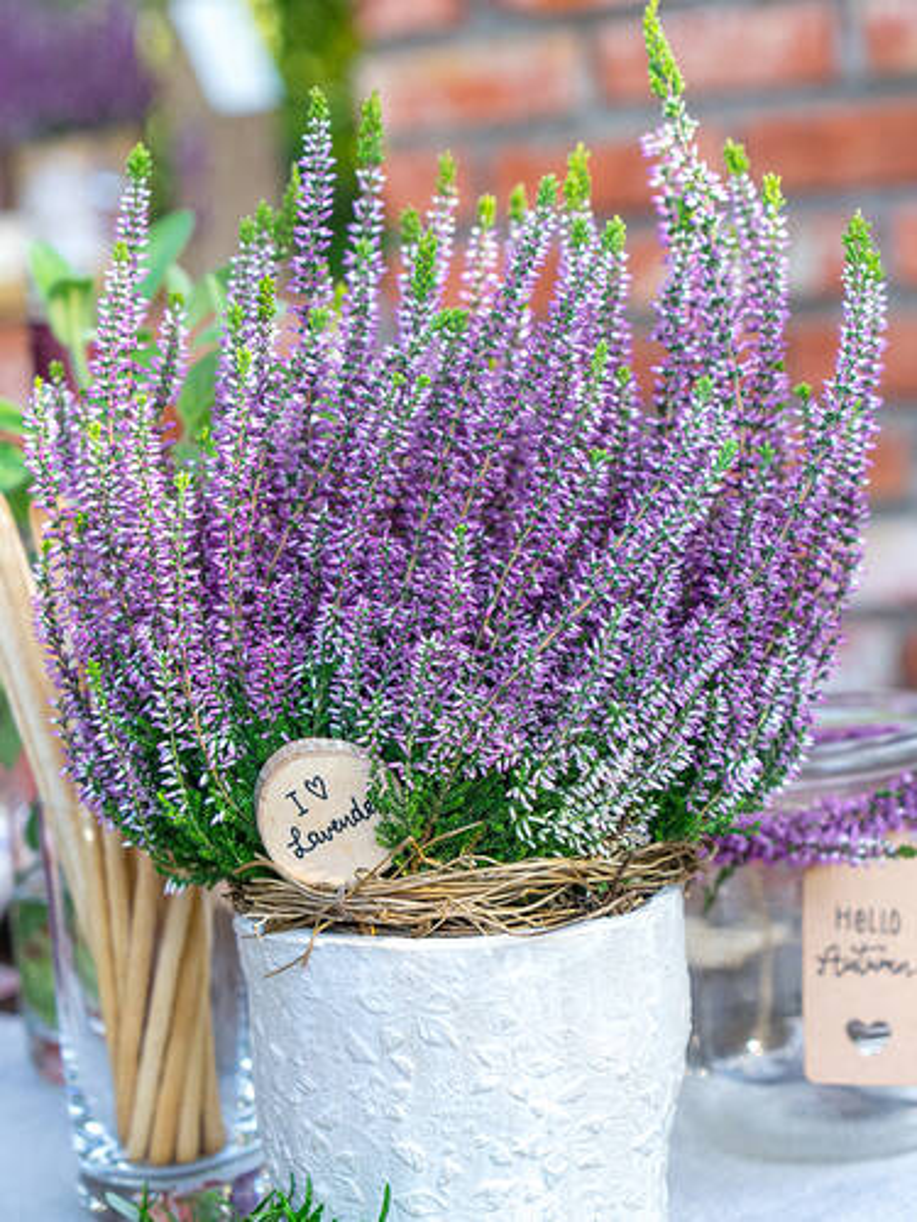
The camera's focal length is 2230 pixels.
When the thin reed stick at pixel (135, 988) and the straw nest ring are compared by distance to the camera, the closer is the straw nest ring.
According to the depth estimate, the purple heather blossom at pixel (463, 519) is 0.601 m from the camera.
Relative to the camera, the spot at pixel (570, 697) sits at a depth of 0.607 m.
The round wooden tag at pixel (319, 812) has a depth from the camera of 0.612 m.
